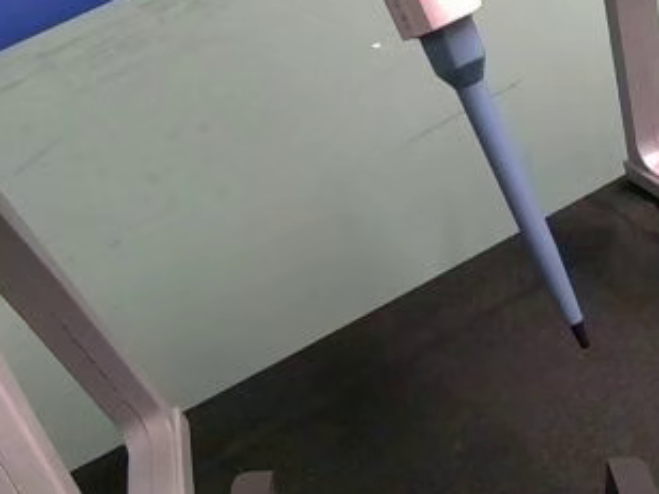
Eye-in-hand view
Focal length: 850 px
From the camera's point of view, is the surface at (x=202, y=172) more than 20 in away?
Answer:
yes
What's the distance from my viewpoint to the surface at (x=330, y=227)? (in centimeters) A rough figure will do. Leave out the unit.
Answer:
73
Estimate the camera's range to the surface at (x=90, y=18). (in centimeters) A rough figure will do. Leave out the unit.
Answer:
62
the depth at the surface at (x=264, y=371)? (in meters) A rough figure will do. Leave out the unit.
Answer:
0.42
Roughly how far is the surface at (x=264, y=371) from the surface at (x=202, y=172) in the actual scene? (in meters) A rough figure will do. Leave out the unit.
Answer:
0.30
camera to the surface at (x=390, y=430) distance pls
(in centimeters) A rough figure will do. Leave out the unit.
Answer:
35
